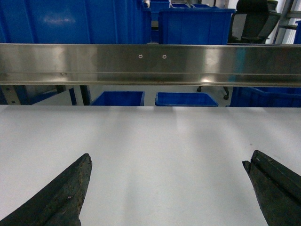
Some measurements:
1. Compare the depth of the spot at pixel x=59, y=149 and the spot at pixel x=212, y=118. Which is farther? Use a full sentence.
Between the spot at pixel x=59, y=149 and the spot at pixel x=212, y=118, the more distant from the lens is the spot at pixel x=212, y=118.
2. In this picture, how far from the camera is the spot at pixel x=66, y=154? Use a full sentence.
The spot at pixel x=66, y=154 has a depth from the camera of 39.2 cm.
3. Please verify whether the lens is less than 17 cm from the spot at pixel x=34, y=165. Yes or no?
no
4. Distance of the spot at pixel x=34, y=165 relative to the spot at pixel x=59, y=149? Use a full sentence.
Measured point to point, the spot at pixel x=59, y=149 and the spot at pixel x=34, y=165 are 5.6 cm apart.
5. What depth would a depth sensor at the camera report for the spot at pixel x=45, y=11? Use a full sentence.
The spot at pixel x=45, y=11 lies at roughly 41.8 cm from the camera.
6. depth from camera for the spot at pixel x=28, y=36
Use a full sentence.
The distance from the camera to the spot at pixel x=28, y=36 is 44.2 cm.
